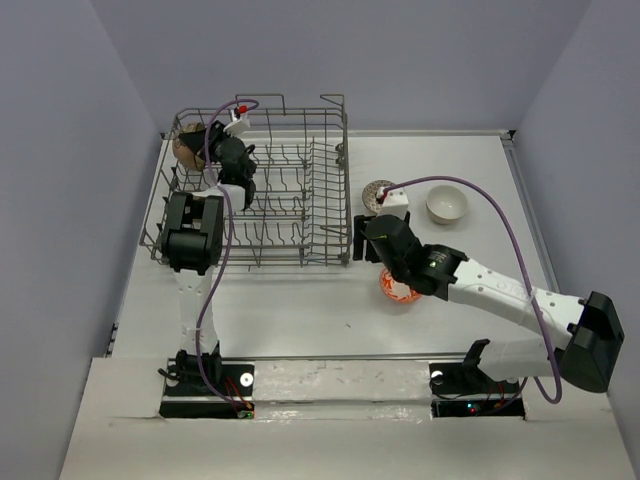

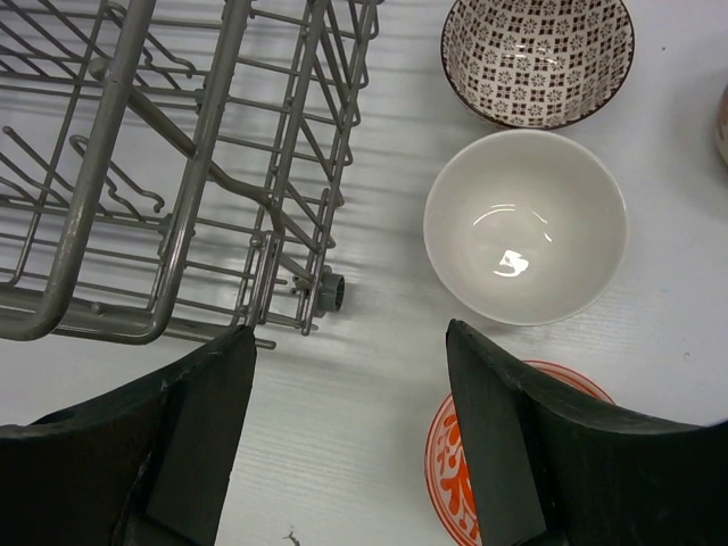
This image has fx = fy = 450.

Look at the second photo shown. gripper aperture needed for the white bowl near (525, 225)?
Approximately 4.5 inches.

